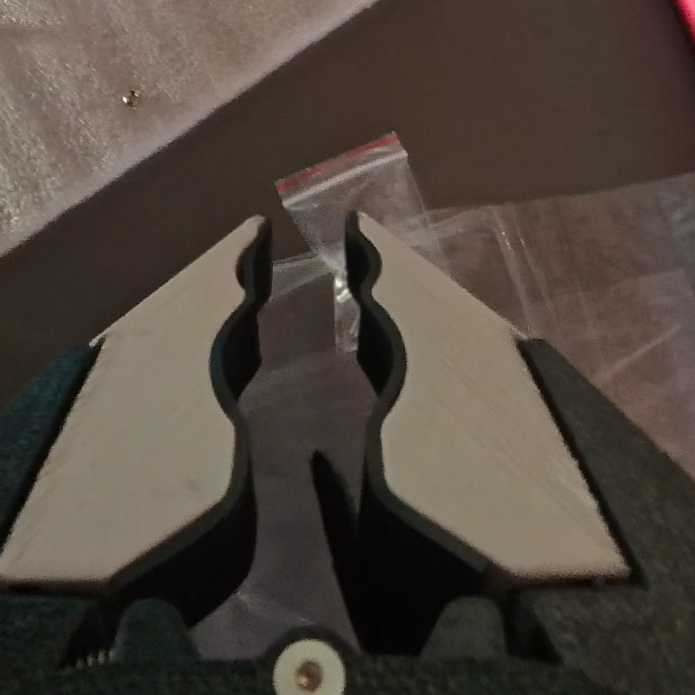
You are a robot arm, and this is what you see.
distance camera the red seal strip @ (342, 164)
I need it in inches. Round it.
Maybe 7 inches.
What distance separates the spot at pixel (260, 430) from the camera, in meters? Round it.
About 0.19 meters.
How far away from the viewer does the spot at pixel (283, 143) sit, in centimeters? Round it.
The camera is 20 centimeters from the spot at pixel (283, 143).
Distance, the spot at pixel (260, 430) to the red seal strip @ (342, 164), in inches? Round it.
approx 3 inches
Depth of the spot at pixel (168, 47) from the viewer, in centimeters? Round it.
The camera is 21 centimeters from the spot at pixel (168, 47).
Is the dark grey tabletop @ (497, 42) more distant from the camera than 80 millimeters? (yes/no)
yes
